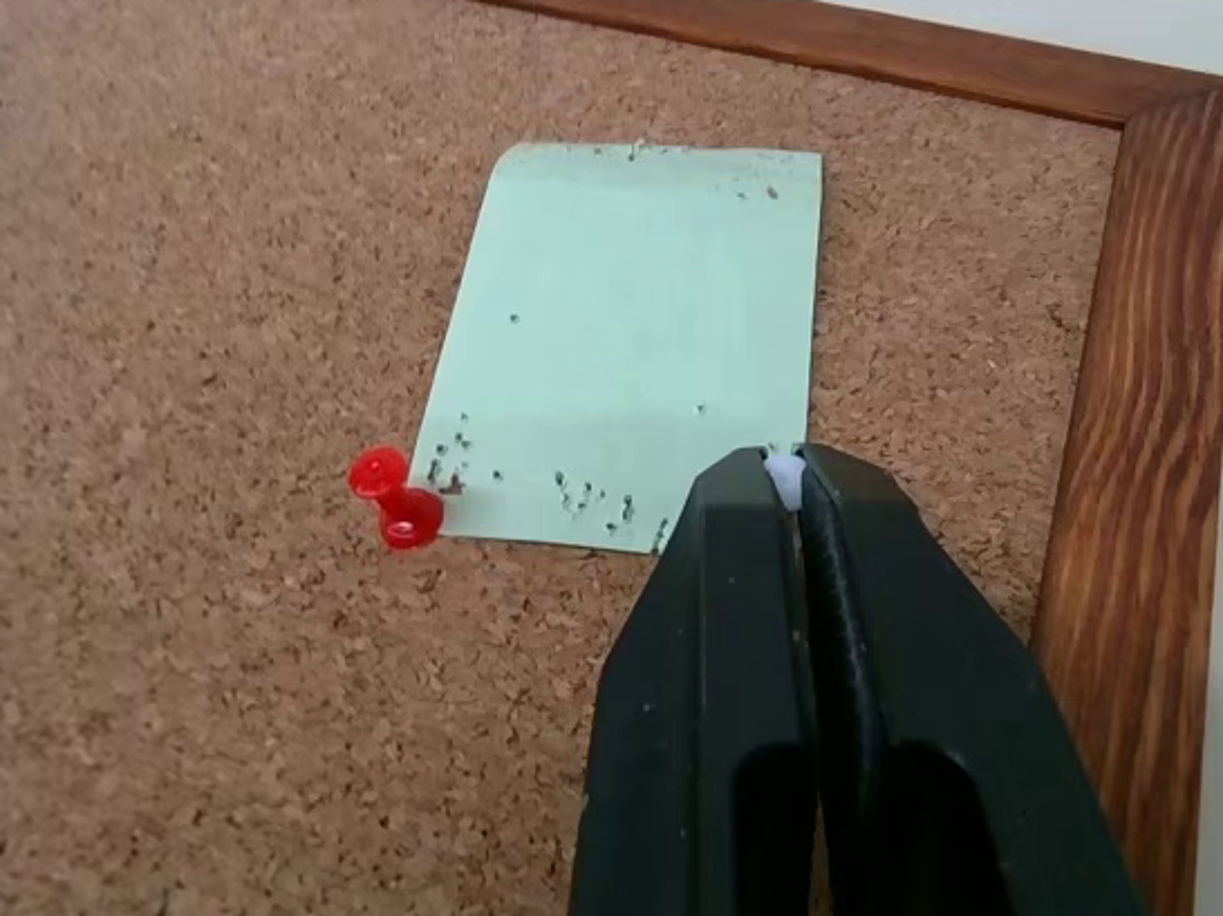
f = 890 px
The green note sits 0.118 metres from the camera.
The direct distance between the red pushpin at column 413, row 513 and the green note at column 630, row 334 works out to 0.036 metres.
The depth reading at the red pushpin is 0.105 metres.
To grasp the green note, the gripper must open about 0.051 metres.
